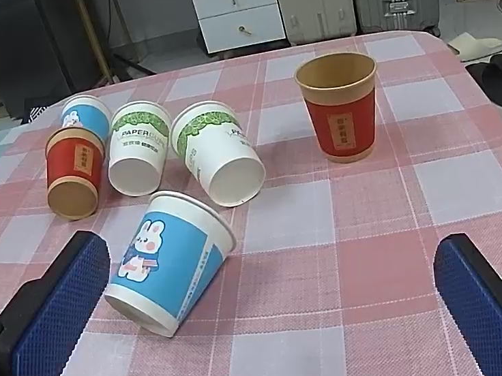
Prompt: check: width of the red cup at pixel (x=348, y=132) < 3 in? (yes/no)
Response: Yes

